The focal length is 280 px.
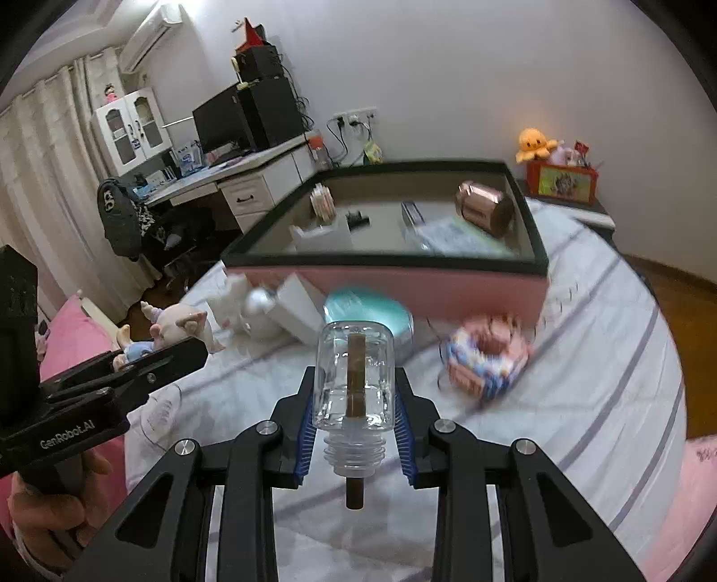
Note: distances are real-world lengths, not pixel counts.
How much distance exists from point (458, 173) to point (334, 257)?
24.4cm

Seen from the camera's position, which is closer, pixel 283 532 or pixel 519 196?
pixel 283 532

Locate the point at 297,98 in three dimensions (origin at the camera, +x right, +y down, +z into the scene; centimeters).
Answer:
(-31.4, -117.2, 120.3)

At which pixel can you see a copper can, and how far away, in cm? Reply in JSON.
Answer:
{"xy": [484, 215], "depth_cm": 24.5}

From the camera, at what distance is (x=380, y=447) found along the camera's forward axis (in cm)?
9.3

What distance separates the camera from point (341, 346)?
0.356ft

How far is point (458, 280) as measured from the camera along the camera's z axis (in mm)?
171

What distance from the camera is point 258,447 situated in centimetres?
6.9

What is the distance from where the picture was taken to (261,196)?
3.741 feet

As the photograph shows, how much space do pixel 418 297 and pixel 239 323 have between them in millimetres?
149

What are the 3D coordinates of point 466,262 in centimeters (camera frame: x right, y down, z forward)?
(7.1, -2.8, 16.3)

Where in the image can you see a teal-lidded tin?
(372,318)

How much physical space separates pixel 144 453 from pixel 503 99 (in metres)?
1.530

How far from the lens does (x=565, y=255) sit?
0.215 meters

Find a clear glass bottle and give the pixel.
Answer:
(354, 376)

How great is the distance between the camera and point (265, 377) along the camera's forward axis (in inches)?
7.97

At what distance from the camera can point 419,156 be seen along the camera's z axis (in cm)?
124.5

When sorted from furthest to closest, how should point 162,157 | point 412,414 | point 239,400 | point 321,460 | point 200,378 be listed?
point 162,157 > point 200,378 > point 239,400 > point 321,460 > point 412,414

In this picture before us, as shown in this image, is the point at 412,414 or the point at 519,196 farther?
the point at 519,196

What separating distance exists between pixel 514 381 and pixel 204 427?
0.223m

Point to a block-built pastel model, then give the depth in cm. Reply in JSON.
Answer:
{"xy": [489, 363], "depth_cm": 14.6}
